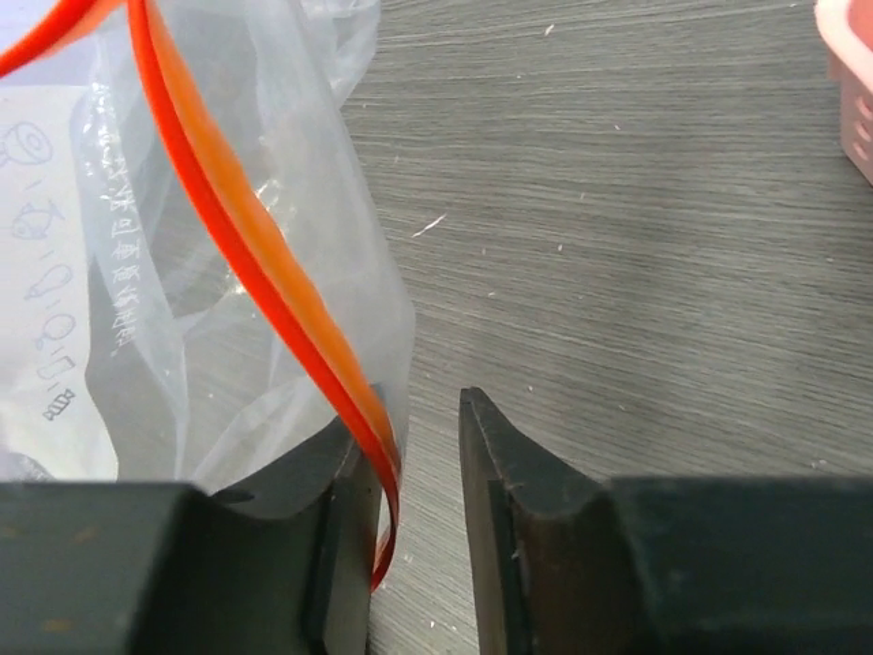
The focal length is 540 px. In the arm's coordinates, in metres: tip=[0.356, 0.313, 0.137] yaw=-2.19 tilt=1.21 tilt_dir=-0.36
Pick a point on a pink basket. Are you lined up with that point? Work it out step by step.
Pink basket: at (847, 57)
Where the gripper would land if it went straight down: (573, 427)
Offset right in the picture ≈ 0.111 m
Offset up in the picture ≈ 0.085 m
Picture right, in the arm's axes = (cos(yaw), sin(yaw)) = (cos(-2.19), sin(-2.19)) = (-0.580, -0.814)
Picture up, in the arm's axes = (-sin(yaw), cos(yaw)) = (0.814, -0.580)
Move = offset right × picture right + offset up × picture up = 0.111 × (-0.580, -0.814) + 0.085 × (0.814, -0.580) = (0.005, -0.140) m
Target = tip + move = (0.356, 0.313) + (0.005, -0.140) = (0.361, 0.173) m
Distance to move = √(0.005² + (-0.140)²) = 0.140 m
Lined up (within 0.02 m)? 0.140 ≥ 0.02, so no
